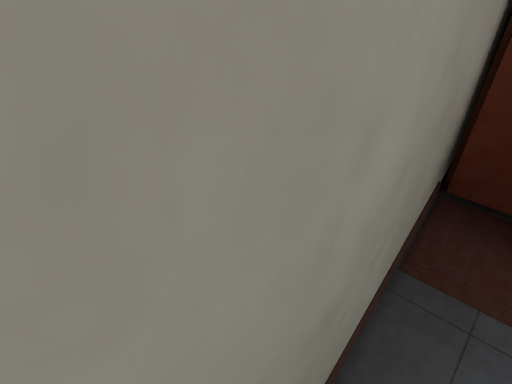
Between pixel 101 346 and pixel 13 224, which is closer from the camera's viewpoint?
pixel 13 224

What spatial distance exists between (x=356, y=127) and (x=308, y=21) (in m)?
0.154

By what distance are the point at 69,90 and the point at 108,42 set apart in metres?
0.020

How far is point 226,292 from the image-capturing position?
0.795 ft

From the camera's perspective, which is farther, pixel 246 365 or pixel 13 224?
pixel 246 365

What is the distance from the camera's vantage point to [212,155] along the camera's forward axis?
0.554 ft

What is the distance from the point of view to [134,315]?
170 mm

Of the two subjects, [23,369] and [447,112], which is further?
[447,112]

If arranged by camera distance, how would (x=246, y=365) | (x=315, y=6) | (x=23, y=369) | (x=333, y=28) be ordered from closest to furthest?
(x=23, y=369), (x=315, y=6), (x=333, y=28), (x=246, y=365)

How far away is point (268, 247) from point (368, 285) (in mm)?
721

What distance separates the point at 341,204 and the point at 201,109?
0.896 feet

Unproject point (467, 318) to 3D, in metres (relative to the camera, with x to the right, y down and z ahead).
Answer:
(0.720, 0.431, 1.109)

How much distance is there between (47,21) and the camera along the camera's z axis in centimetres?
9.1

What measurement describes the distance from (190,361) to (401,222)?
81.7cm

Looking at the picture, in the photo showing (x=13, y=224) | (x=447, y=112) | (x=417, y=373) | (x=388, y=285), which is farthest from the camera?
(x=388, y=285)

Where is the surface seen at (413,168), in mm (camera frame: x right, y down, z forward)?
(341, -51, 705)

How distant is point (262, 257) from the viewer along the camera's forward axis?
26.8cm

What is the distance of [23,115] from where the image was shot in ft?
0.314

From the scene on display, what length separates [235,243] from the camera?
8.81 inches

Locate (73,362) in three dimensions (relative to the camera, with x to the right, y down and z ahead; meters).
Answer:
(-0.084, 0.078, 0.150)

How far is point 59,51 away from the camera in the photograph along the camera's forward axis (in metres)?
0.096

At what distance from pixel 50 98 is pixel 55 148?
0.053ft

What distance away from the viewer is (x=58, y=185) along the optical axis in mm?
112
